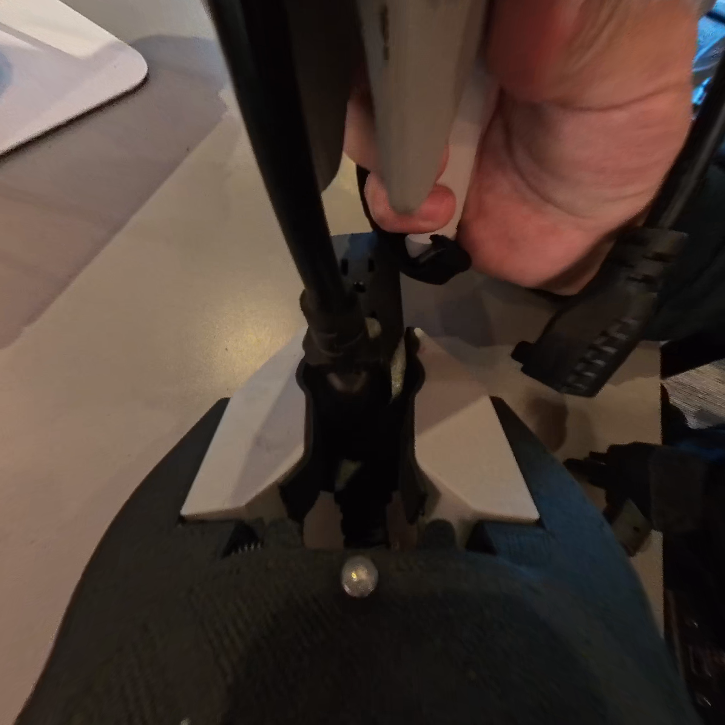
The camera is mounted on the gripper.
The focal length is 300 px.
In this image, the depth of the spot at (107,349) is roughly 15cm.
Between the spot at (113,207) and the spot at (47,699), the lens is nearest to the spot at (47,699).
Measured from the camera, the spot at (669,614) is 21cm away.
The estimated depth of the spot at (574,591) from the camera is 5cm.
Seen from the camera, the spot at (110,206) lies at a depth of 18cm.
Seen from the camera, the spot at (498,63) lies at a depth of 6cm.
The 3D distance between the spot at (498,63) and the spot at (107,349) comes to 19cm.
